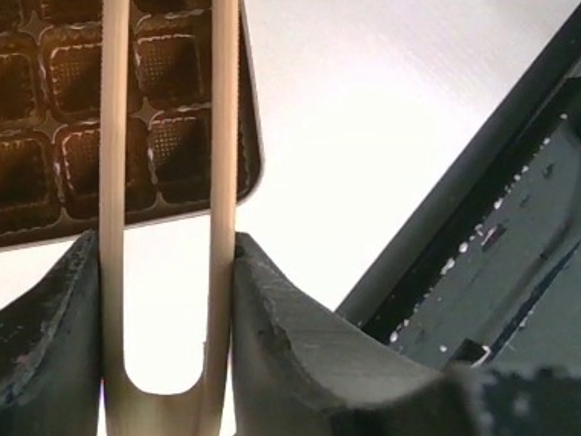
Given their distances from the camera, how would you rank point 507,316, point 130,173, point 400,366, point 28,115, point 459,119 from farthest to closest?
point 507,316 > point 459,119 > point 130,173 > point 28,115 > point 400,366

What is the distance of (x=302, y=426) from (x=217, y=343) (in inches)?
2.70

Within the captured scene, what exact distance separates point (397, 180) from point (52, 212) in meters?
0.200

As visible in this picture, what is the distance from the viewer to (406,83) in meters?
0.382

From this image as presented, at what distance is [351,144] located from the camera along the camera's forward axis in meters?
0.375

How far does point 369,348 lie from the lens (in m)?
0.088

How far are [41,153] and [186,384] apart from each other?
156 millimetres

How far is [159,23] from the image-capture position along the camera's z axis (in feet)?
0.920

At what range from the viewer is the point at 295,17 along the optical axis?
13.85 inches

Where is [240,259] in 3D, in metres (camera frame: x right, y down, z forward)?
(-0.010, 0.008, 0.124)

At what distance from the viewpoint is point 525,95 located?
41.5 centimetres

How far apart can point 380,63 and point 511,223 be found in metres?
0.127

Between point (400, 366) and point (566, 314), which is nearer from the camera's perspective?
point (400, 366)

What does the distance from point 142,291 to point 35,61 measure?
0.136 meters

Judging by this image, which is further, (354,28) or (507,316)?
(507,316)

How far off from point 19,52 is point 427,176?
23.9 centimetres

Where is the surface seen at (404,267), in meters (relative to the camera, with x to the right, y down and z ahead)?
(0.064, 0.028, 0.402)

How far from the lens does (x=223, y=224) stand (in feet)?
0.414

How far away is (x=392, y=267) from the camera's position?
1.306 ft

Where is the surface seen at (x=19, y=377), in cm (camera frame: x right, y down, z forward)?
(-2.9, 1.7, 6.8)

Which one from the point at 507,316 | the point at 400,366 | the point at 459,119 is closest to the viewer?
the point at 400,366

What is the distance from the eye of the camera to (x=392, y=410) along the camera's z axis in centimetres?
4.5
